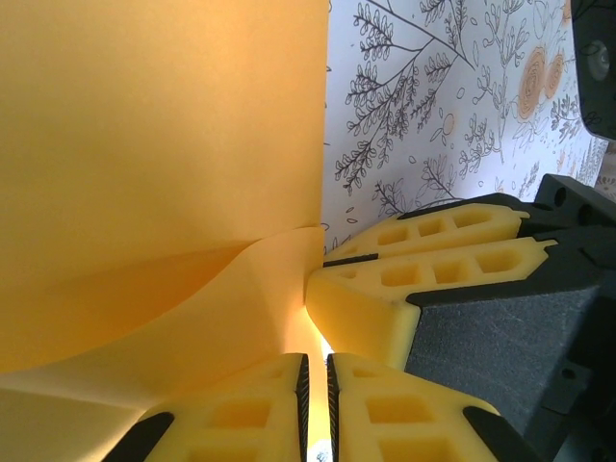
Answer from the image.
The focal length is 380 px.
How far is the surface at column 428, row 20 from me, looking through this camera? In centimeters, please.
12.4 centimeters
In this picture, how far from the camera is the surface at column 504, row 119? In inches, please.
7.7 inches
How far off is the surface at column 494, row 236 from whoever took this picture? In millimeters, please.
104 millimeters
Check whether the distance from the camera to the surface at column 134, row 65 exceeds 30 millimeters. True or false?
true
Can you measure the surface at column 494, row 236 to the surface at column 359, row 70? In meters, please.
0.060 meters
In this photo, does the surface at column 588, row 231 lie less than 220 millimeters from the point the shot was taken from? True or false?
true
